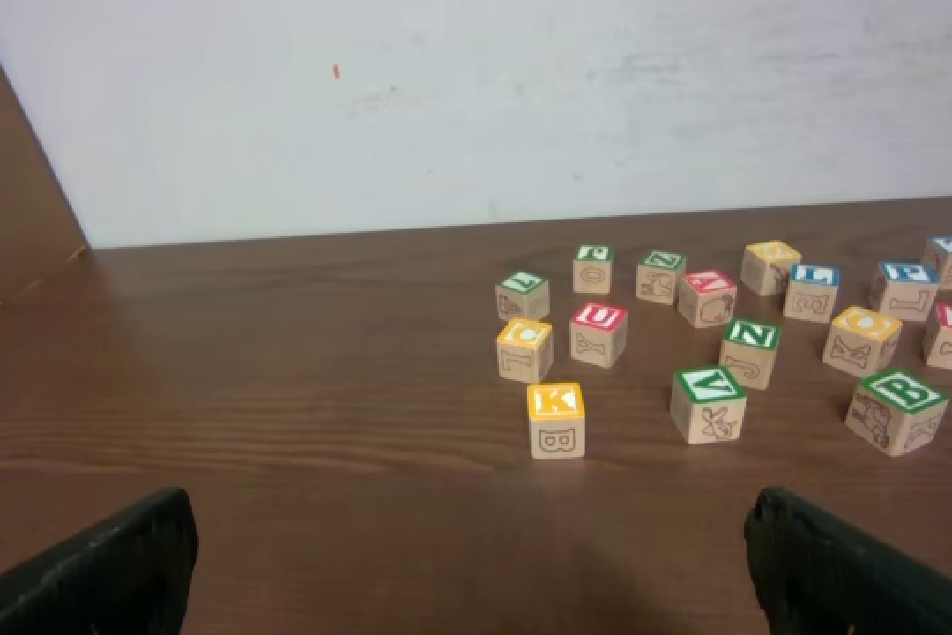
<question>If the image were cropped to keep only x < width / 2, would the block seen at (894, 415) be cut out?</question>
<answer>yes</answer>
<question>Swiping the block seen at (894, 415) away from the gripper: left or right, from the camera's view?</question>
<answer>right</answer>
